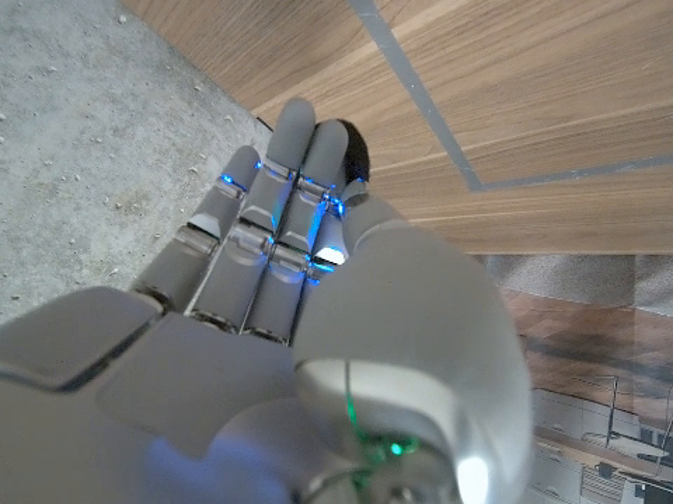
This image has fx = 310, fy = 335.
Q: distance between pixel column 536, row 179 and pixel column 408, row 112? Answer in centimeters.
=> ~19.6 centimeters
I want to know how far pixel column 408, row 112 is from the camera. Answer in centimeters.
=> Somewhere near 37.2 centimeters.
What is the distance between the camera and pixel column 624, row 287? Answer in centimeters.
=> 53.0 centimeters from the camera.
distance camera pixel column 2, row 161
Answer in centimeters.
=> The camera is 25.9 centimeters from pixel column 2, row 161.
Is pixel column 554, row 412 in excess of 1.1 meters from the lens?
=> No
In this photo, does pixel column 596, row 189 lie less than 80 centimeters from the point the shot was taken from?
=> Yes
